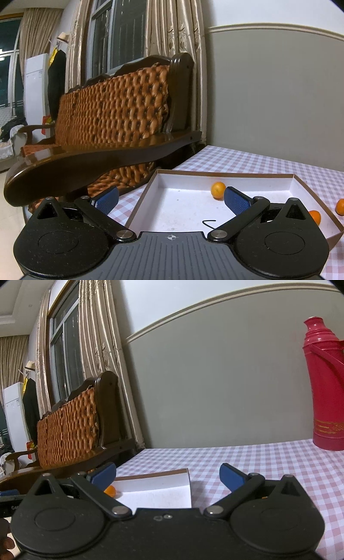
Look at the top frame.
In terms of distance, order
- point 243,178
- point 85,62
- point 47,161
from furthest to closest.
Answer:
1. point 85,62
2. point 243,178
3. point 47,161

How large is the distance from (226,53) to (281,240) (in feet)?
2.36

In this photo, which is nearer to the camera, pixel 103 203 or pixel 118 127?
pixel 103 203

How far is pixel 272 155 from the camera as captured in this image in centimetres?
56.1

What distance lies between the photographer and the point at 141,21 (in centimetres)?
95.0

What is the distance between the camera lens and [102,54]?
1472mm

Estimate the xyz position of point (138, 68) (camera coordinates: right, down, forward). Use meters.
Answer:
(-0.169, -0.403, 0.729)

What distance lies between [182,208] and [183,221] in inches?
1.40

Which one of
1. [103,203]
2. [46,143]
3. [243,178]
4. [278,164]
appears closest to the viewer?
[103,203]

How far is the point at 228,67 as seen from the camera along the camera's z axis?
0.59 metres

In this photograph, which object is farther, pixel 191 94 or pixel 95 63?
pixel 95 63

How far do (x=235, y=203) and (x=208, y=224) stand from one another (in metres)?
0.15

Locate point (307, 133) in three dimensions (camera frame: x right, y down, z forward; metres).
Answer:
(0.519, -0.057, 0.446)

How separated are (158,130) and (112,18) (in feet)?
4.46

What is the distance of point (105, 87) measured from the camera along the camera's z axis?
854 millimetres

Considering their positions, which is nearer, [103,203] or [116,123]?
[103,203]

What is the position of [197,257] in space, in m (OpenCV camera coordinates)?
(0.009, 0.039, 0.048)

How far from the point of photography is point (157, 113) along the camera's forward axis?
596 mm

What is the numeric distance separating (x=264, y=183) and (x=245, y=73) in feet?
1.53

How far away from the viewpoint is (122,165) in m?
0.36

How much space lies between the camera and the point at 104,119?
0.82 meters

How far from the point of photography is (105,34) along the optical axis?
1.36 metres

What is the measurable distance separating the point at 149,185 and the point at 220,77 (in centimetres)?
56.1
